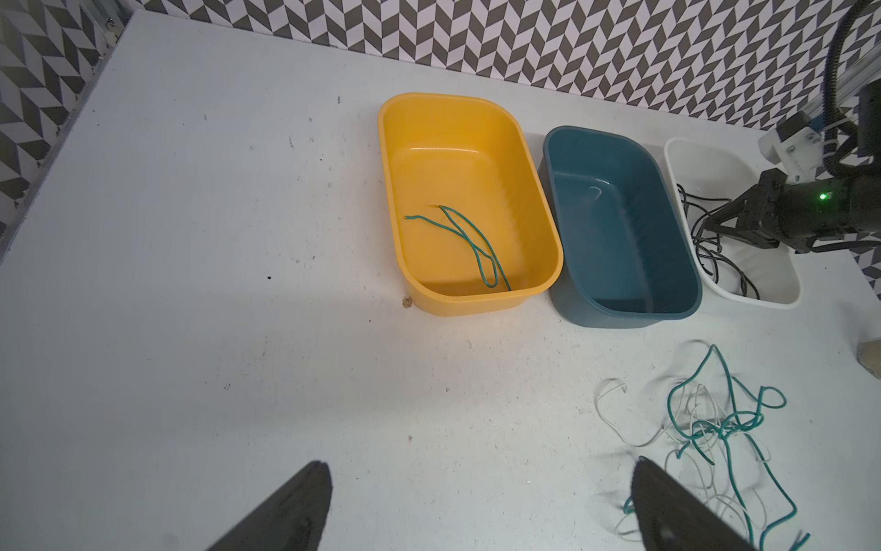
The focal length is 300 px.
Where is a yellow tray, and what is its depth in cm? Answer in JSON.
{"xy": [457, 159], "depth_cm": 42.2}
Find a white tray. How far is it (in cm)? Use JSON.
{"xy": [714, 171], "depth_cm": 49.8}
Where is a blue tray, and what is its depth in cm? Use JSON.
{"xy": [628, 282], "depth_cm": 40.4}
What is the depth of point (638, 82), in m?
0.57
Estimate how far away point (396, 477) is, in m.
0.25
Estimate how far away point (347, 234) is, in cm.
33.9
